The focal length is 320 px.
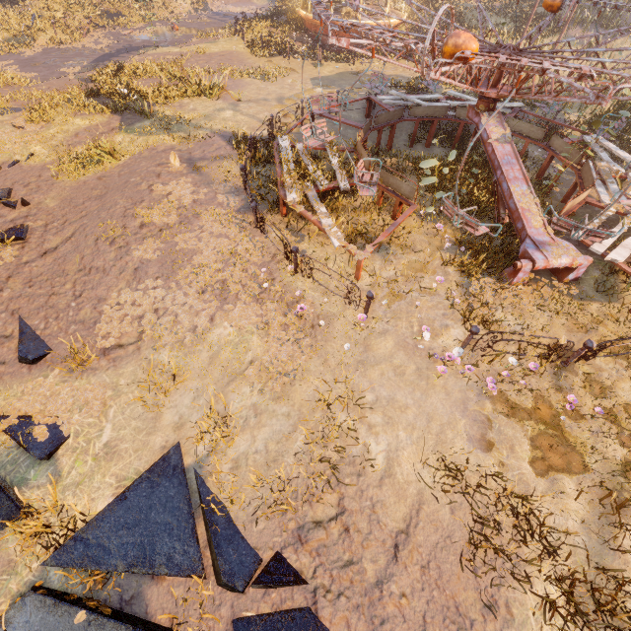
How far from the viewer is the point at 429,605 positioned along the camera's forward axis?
13.4 feet

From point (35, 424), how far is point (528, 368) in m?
8.73

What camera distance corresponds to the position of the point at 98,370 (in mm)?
6051

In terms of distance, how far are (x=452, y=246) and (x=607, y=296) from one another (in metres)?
3.64

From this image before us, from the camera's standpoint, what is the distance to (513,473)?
4.89m

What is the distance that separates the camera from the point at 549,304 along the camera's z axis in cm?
702

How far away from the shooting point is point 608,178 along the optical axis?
9367 millimetres

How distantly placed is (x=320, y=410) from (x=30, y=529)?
4189 mm

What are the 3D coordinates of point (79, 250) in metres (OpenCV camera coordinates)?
(-5.96, -1.63, 7.96)

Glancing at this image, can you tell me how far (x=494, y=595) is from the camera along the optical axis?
4191mm

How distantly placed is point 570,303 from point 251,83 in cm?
1736

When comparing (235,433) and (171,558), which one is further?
(235,433)

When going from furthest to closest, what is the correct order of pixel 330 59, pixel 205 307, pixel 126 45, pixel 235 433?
pixel 126 45, pixel 330 59, pixel 205 307, pixel 235 433

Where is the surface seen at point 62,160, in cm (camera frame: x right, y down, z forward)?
(-849, -521, 1059)

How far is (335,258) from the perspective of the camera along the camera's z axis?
7.39 m

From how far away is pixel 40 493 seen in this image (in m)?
4.75

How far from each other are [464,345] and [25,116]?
55.8ft

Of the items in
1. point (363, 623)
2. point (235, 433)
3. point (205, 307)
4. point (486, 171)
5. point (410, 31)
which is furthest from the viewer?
point (410, 31)

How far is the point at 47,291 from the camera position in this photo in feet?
23.8

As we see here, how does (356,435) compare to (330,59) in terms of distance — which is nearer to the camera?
(356,435)

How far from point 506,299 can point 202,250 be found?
7.18 meters

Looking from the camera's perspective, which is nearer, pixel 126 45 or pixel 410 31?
pixel 126 45

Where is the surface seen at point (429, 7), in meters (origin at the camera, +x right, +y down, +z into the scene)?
(9.58, -25.92, 26.55)
